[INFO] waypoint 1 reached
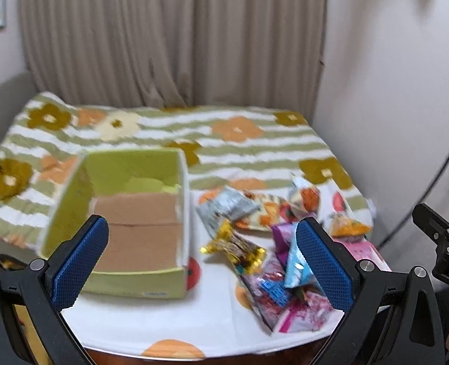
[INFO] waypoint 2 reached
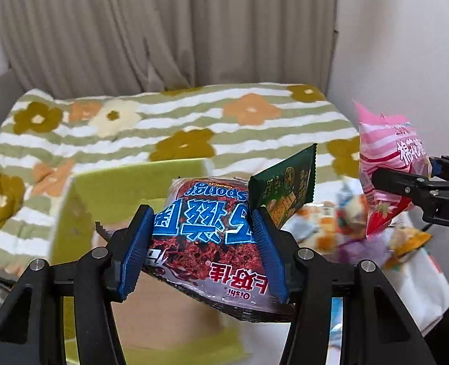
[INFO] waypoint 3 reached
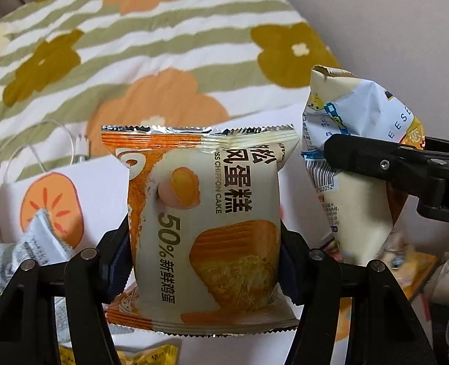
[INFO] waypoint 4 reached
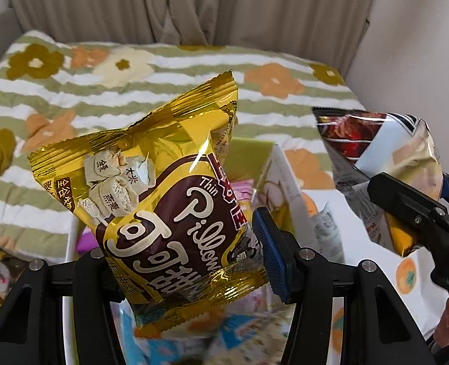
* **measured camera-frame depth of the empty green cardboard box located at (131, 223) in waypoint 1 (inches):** 21.3
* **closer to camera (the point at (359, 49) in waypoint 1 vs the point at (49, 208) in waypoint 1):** point at (49, 208) in waypoint 1
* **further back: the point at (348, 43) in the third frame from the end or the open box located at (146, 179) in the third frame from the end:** point at (348, 43) in the third frame from the end
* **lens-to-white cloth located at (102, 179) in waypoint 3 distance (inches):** 8.1
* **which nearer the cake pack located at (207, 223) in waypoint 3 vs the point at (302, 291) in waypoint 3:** point at (302, 291) in waypoint 3
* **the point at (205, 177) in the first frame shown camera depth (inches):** 40.1
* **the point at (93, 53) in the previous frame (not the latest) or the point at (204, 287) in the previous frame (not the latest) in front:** point at (204, 287) in the previous frame (not the latest)
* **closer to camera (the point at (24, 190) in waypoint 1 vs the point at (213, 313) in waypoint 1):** point at (213, 313) in waypoint 1
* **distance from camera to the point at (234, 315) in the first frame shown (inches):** 15.5
